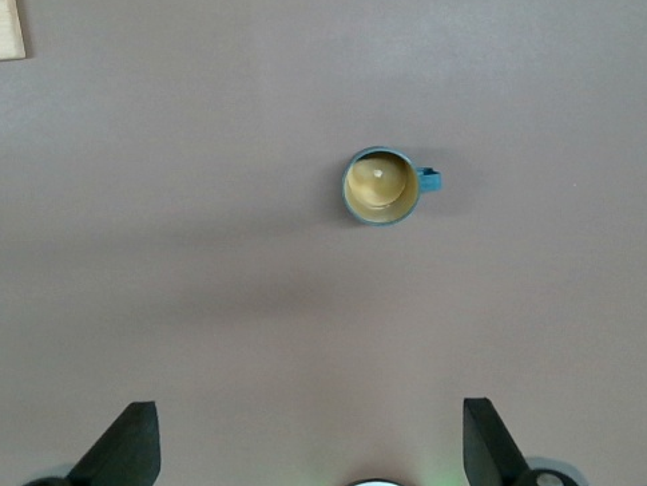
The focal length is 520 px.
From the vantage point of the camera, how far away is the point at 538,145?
1.988 ft

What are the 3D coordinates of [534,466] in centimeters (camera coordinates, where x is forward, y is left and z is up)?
(70.8, -29.0, -30.7)

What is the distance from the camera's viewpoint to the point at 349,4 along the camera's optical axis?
0.584 meters

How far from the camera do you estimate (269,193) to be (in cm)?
64.4

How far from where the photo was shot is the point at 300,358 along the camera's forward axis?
69.4 centimetres

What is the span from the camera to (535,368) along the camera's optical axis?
2.211ft

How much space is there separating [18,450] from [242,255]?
442 millimetres

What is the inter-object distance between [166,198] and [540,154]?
464mm

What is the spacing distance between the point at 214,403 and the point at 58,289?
25.6 centimetres

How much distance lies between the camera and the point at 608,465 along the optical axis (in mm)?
700

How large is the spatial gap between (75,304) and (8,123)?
243 millimetres

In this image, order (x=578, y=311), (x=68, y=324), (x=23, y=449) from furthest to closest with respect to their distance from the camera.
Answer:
(x=23, y=449) > (x=68, y=324) > (x=578, y=311)

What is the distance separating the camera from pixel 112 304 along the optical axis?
2.281 feet

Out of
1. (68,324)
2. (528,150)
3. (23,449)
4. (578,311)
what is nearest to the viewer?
(528,150)

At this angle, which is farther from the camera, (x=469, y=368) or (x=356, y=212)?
(x=469, y=368)

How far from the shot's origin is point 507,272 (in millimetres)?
646

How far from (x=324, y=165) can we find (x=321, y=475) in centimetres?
43.3

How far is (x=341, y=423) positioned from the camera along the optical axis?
0.714 metres

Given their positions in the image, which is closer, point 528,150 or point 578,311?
point 528,150

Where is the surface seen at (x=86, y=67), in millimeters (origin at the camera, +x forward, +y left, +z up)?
(624, 286, 212)

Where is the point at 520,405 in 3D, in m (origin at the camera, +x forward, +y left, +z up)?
(0.688, -0.264, -0.216)

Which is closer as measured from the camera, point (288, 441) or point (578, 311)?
point (578, 311)

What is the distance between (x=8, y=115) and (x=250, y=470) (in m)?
0.564
